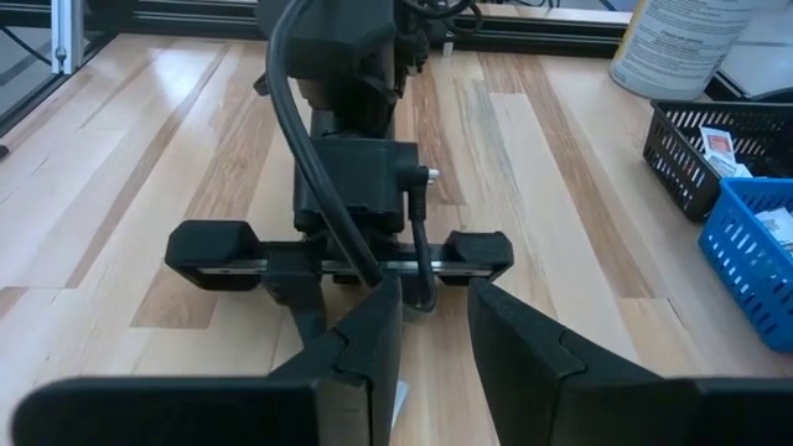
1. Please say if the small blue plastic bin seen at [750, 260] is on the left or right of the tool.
right
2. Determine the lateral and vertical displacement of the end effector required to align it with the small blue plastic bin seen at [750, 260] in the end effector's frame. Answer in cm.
right: 21.7 centimetres, down: 5.6 centimetres
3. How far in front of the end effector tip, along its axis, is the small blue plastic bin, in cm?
about 13.6 centimetres
